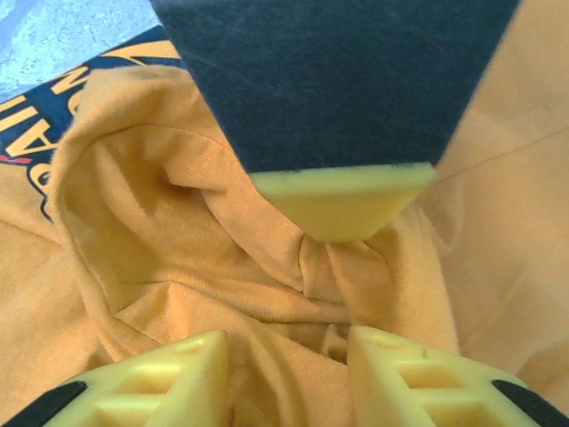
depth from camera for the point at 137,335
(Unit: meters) 0.111 m
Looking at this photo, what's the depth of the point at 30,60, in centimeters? 20.0 cm
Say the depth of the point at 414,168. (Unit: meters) 0.063 m
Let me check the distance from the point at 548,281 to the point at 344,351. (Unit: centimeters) 13.1 cm
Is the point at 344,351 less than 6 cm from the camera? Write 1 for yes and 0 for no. 0
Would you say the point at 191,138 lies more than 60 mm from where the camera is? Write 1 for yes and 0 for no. 1
